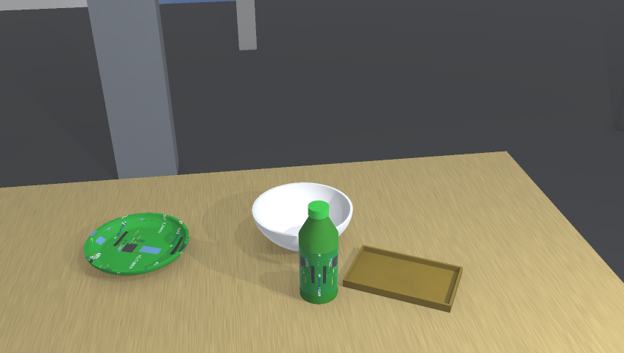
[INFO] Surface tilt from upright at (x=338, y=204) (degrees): 26°
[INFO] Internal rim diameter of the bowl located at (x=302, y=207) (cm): 15.9 cm
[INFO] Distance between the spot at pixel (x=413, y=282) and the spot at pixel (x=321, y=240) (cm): 18.4 cm
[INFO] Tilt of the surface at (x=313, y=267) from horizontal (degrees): 90°
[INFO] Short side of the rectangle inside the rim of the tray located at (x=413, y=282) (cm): 9.2 cm
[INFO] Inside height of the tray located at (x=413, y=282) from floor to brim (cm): 0.9 cm
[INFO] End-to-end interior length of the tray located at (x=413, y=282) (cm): 15.9 cm
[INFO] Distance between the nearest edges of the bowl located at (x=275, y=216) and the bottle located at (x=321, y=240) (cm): 2.8 cm
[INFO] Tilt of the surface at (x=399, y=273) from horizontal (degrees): 0°
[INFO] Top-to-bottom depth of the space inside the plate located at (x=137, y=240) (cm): 1.7 cm
